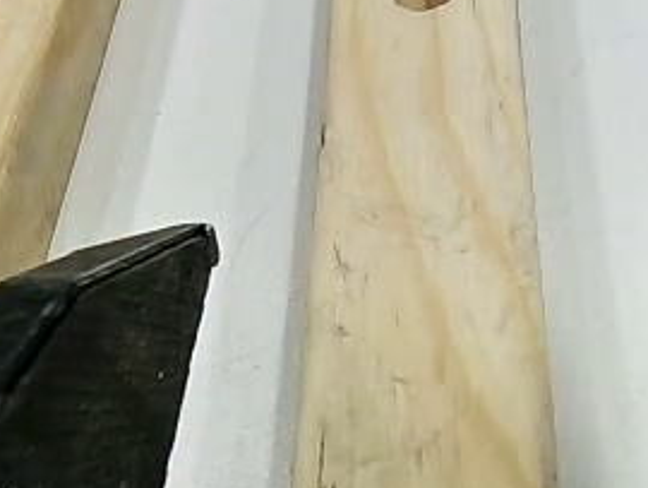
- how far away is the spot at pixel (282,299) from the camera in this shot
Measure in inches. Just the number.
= 5.3
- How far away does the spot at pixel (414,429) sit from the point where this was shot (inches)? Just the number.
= 3.9
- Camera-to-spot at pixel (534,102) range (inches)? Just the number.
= 5.6
